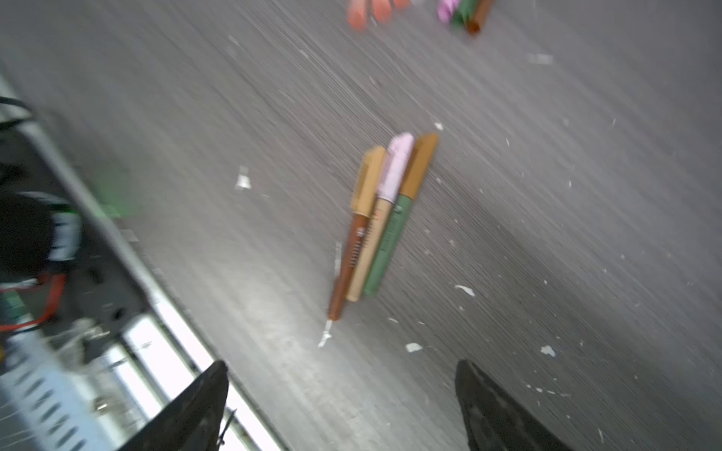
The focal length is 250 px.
Of the surface at (464, 48) and the surface at (90, 264), which sits deeper in the scene?
=> surface at (464, 48)
Which is closer: the surface at (309, 425), the surface at (647, 52)?
=> surface at (309, 425)
How far is the surface at (455, 194) from where the picture was taken, in inches? Number only.
=> 8.8
At what distance from the camera does the surface at (318, 164) appear, in inches? Number only.
=> 8.7
Depth of the surface at (59, 228) from the viewer, in inches? Number only.
=> 7.2
